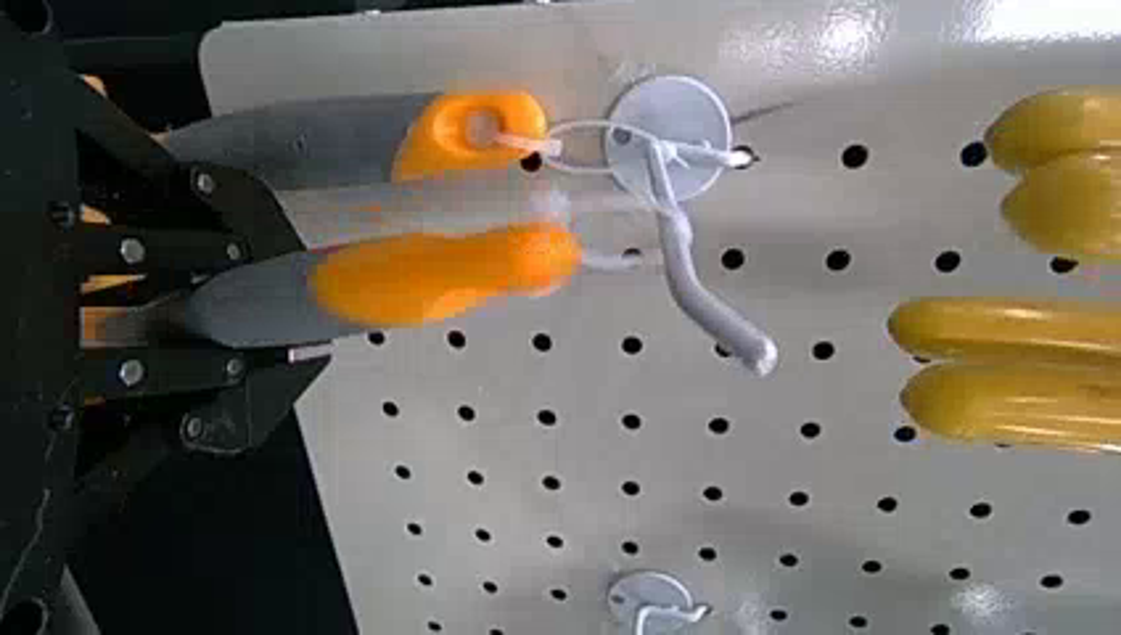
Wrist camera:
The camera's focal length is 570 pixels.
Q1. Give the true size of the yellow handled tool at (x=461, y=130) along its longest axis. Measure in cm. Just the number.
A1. 3.7

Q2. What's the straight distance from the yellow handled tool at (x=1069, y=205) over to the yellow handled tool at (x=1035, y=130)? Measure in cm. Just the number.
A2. 1.3

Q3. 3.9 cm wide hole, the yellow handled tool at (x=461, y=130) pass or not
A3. yep

